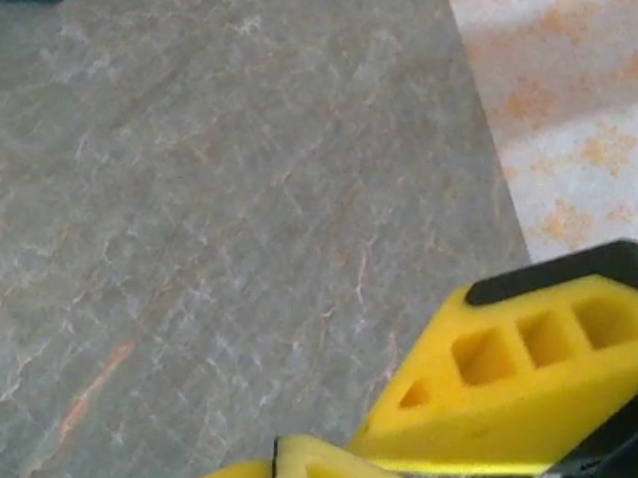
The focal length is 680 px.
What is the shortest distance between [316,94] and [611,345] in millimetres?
368

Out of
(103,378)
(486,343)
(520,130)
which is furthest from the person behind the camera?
(520,130)

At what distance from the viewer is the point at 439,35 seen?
67.3 cm

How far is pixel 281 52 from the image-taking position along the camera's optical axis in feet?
1.48

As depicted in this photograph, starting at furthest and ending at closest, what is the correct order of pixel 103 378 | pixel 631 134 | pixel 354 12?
1. pixel 631 134
2. pixel 354 12
3. pixel 103 378

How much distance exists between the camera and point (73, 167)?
0.30 meters

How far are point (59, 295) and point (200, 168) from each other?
114 mm

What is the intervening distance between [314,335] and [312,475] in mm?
344

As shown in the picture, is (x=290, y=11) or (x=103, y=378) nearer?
(x=103, y=378)

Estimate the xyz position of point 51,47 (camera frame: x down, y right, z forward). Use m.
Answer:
(-0.089, -0.124, 0.305)

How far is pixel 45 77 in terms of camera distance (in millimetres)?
299

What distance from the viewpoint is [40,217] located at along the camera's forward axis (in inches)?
11.24

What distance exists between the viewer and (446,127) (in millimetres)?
648

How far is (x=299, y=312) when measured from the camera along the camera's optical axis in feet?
1.37

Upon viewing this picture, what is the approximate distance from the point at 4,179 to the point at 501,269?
1.713 feet

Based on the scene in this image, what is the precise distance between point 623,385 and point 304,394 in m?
0.29

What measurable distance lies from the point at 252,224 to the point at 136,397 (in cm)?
12.8

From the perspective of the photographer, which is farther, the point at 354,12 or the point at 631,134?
the point at 631,134

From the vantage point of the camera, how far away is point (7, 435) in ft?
0.84

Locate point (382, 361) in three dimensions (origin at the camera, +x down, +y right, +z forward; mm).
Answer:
(85, 43, 483)

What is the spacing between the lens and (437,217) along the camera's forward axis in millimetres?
594

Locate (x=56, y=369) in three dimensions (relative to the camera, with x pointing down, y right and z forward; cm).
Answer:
(5.5, -11.0, 27.9)
